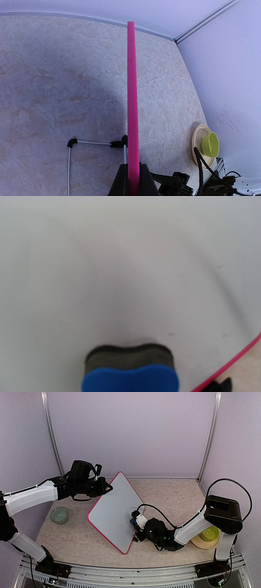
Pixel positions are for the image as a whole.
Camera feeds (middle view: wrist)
- depth at point (235, 365): 0.180 metres
- camera-to-point (244, 358) distance: 0.187 metres
- true distance point (235, 365) to point (244, 358): 0.016 metres
- point (241, 367) depth from viewpoint: 0.180 metres
